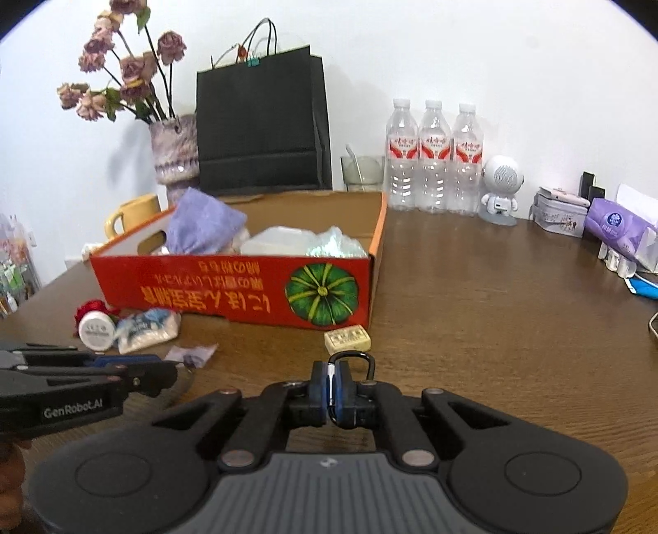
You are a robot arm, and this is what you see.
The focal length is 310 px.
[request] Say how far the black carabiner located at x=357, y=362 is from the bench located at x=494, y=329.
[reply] ~133 mm
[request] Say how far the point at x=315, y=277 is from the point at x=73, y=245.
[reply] ~1286 mm
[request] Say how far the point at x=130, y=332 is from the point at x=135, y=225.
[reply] ~411 mm
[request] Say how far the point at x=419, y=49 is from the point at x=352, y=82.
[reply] ~159 mm
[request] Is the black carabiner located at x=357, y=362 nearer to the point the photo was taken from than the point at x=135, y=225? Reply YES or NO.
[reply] YES
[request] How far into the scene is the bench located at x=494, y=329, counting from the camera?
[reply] ~251 mm
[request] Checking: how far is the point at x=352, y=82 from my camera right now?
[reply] ~506 mm
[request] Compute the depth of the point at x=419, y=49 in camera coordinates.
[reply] ~436 mm
